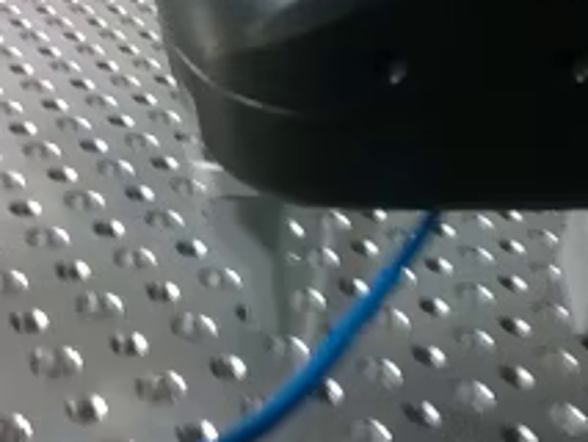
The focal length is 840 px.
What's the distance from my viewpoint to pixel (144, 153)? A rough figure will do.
0.24m from the camera.
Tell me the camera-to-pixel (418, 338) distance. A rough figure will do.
Somewhere near 0.18m.
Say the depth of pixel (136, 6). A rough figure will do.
Depth: 0.36m.
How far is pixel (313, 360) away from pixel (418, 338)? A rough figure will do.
Roughly 0.03m.
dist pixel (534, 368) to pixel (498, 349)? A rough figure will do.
That's roughly 0.01m.
